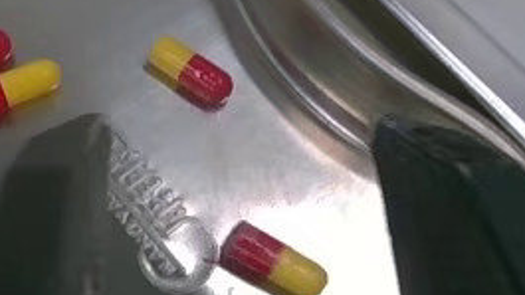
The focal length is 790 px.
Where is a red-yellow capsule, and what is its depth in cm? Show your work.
Position in the image: (250, 254)
Edges: (225, 240), (321, 288)
Span in pixels = √((321 - 225)² + (288 - 240)²) = 107 px
Actual span ≈ 2.0 cm
Depth = focal length · actual span / span in pixels = 790 · 2.0 / 107 = 14.8 cm
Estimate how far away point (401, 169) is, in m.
0.088
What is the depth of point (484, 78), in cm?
15.1
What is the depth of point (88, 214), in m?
0.082
